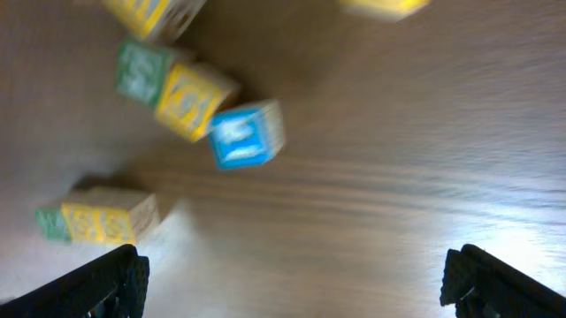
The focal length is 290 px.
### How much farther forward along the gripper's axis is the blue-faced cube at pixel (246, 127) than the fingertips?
Roughly 8 cm.

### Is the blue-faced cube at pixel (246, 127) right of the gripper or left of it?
Left.

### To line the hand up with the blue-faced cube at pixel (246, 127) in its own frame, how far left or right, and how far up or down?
2 cm to the left, 2 cm up.

